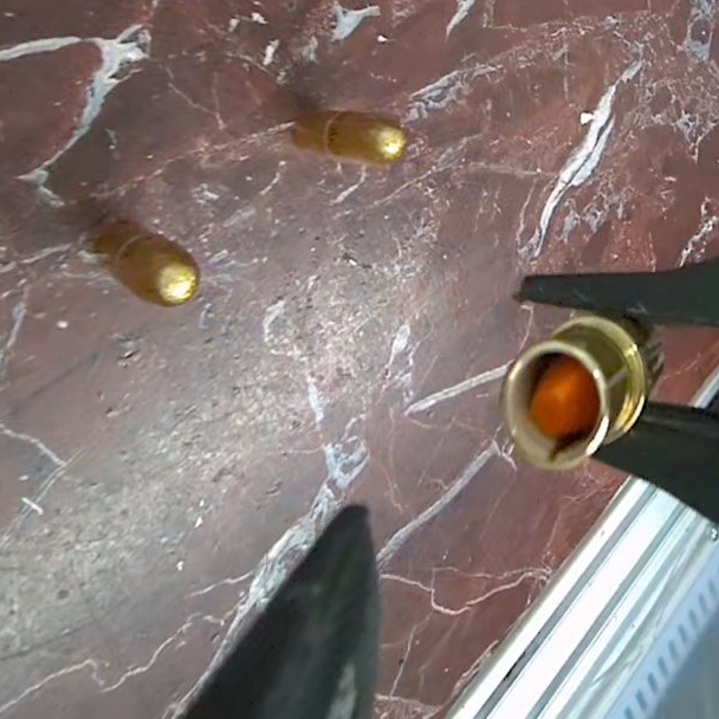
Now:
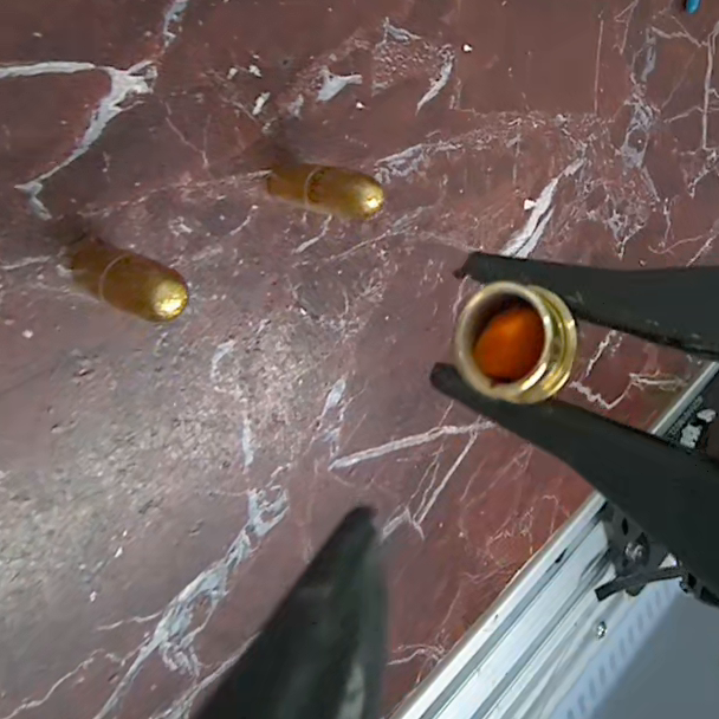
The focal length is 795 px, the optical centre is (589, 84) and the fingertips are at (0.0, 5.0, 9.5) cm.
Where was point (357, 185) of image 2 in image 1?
[380, 133]
